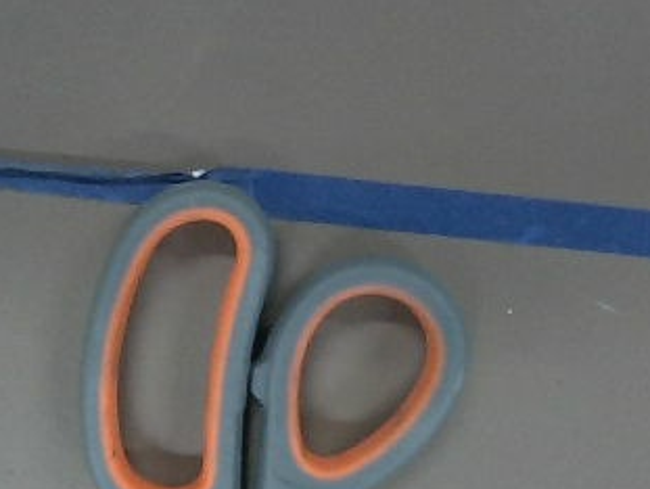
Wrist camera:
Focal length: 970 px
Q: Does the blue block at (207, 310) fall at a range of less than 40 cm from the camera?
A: not in this picture
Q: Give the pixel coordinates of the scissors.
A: (264, 393)
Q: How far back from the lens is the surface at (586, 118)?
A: approx. 20.9 cm
